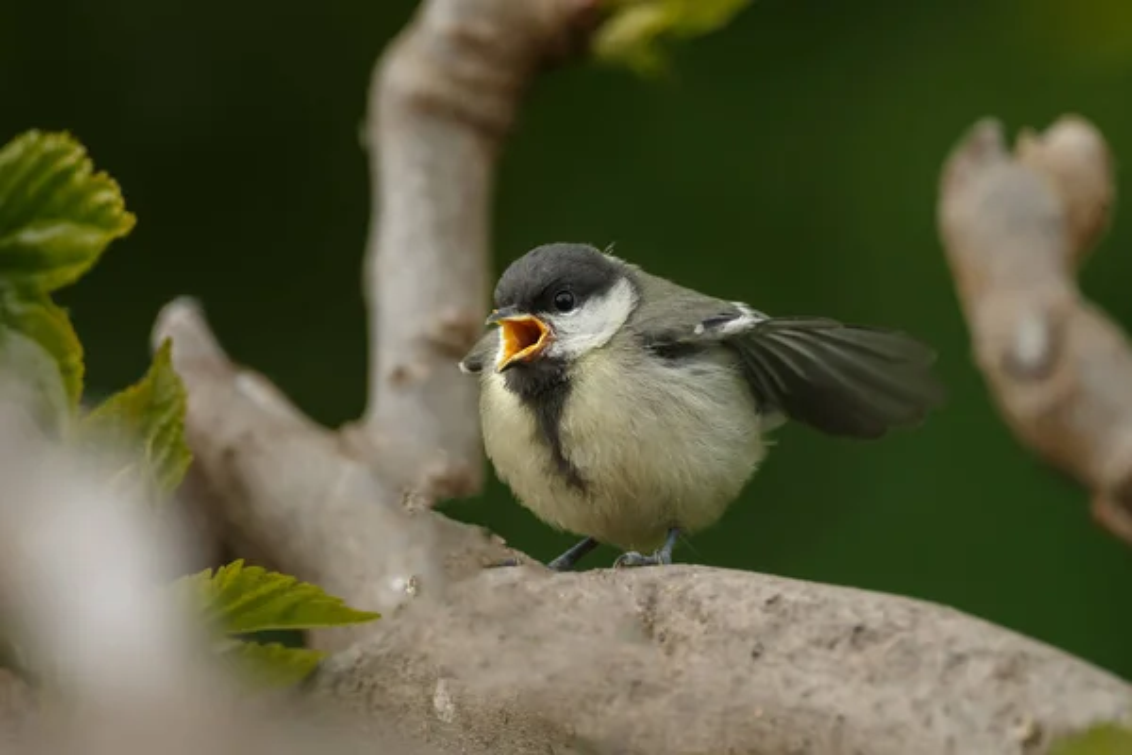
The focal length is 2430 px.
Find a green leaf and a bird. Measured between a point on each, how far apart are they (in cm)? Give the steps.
Green leaf: pixel (266, 601), depth: about 38.4 cm
Bird: pixel (663, 397), depth: about 47.1 cm
Difference in the image plane: about 7.3 cm
Depth difference = 47.1 - 38.4 = 8.7 cm
Total distance = sqrt(difference in the image plane^2 + depth difference^2) = sqrt(7.3^2 + 8.7^2) = 11.4 cm
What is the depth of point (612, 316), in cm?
48.5
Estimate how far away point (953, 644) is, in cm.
36.4
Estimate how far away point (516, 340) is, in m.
0.48
